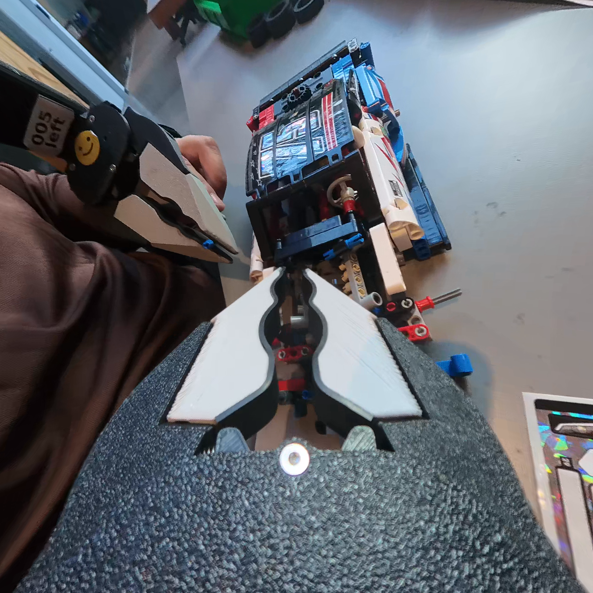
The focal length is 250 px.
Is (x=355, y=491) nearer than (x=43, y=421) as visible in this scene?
Yes

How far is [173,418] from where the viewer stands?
0.063 meters

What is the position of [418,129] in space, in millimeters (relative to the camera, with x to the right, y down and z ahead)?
(98, -134, 203)

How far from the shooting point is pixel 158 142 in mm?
183

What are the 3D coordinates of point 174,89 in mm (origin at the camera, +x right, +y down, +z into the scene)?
(-1437, -2445, 2993)

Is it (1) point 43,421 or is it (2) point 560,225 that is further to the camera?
(1) point 43,421

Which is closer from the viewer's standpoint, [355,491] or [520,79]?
[355,491]

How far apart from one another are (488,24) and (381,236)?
0.233 m

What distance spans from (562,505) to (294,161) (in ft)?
0.670

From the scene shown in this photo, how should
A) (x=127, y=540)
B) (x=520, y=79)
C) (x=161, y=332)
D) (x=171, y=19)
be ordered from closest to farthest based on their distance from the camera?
(x=127, y=540), (x=520, y=79), (x=161, y=332), (x=171, y=19)

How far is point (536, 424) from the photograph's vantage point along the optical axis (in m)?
0.113

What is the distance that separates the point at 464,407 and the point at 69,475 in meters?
0.268

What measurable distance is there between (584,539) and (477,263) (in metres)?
0.124

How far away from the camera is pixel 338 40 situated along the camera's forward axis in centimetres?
30.8

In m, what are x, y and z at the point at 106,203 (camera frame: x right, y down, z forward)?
(-0.150, -0.074, 0.201)

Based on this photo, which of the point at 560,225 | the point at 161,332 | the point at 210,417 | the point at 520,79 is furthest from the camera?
the point at 161,332

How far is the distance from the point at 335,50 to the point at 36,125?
0.230m

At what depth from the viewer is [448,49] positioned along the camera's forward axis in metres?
0.218

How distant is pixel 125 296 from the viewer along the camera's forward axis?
0.842ft

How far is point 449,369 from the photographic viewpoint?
5.01 inches

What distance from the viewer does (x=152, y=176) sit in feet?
0.610

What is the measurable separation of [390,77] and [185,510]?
0.332 metres

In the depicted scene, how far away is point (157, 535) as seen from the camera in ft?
0.137
